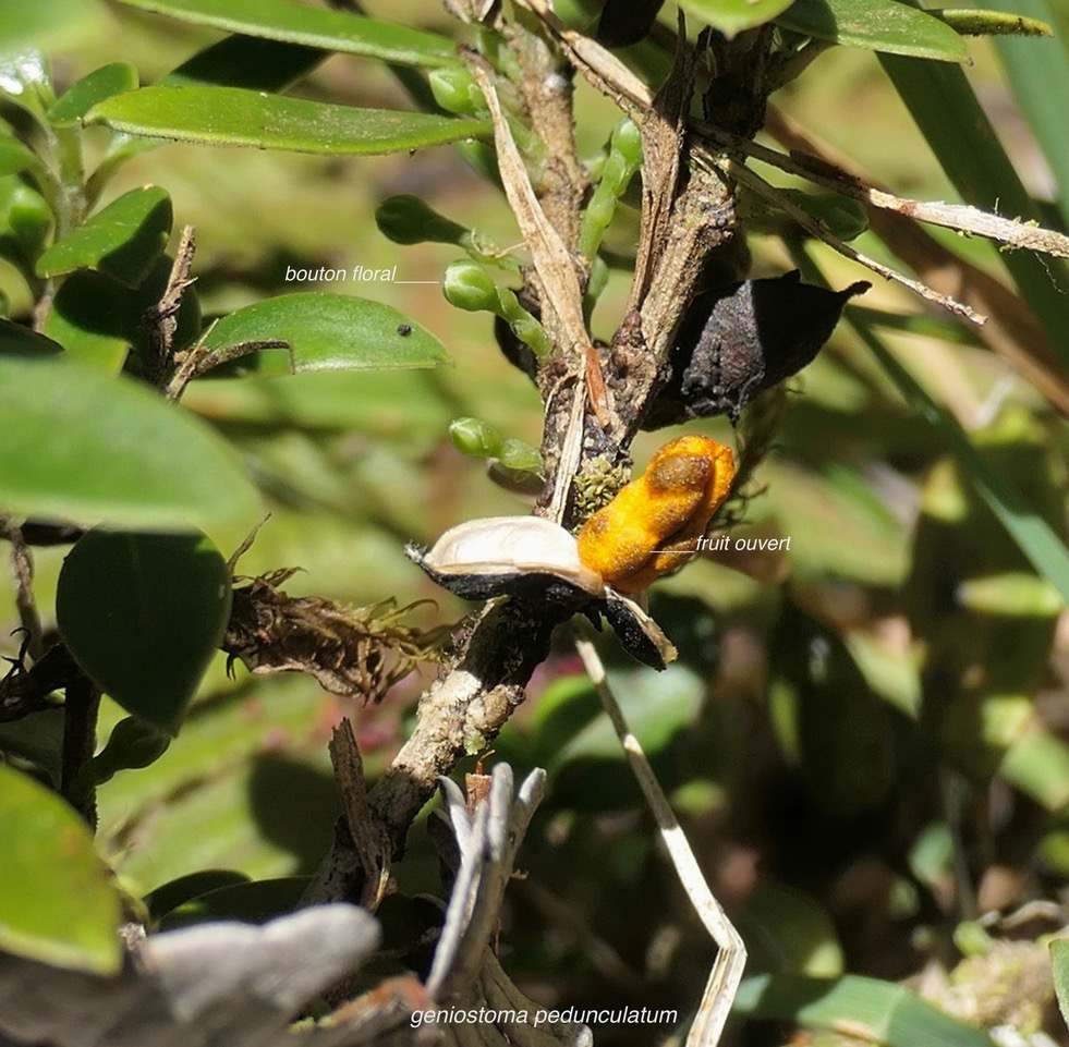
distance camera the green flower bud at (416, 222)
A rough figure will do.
Approx. 11 centimeters
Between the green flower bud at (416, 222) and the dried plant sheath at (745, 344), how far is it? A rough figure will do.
Approx. 2 centimeters
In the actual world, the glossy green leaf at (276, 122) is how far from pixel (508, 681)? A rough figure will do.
Approx. 3 centimeters
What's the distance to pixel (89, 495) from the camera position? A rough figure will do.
Approx. 7 centimeters
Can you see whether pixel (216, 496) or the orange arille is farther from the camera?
The orange arille
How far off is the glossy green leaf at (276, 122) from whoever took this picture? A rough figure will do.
Approx. 10 centimeters
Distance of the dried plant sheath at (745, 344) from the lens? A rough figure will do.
Approx. 11 centimeters
